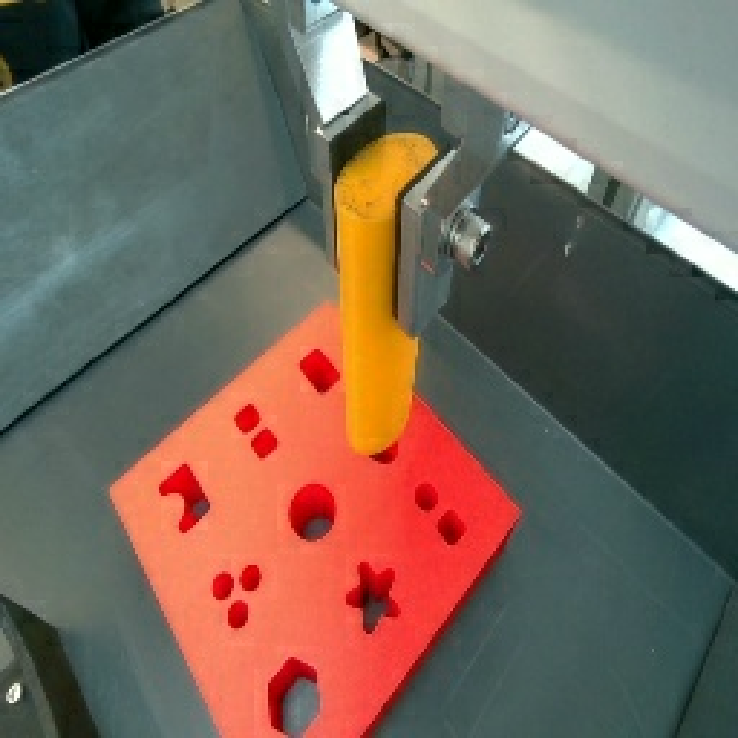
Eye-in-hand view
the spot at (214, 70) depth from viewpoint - 52 centimetres
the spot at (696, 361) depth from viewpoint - 32 centimetres
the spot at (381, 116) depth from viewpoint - 14 centimetres
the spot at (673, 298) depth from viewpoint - 32 centimetres
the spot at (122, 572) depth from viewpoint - 37 centimetres
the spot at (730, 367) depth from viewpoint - 31 centimetres
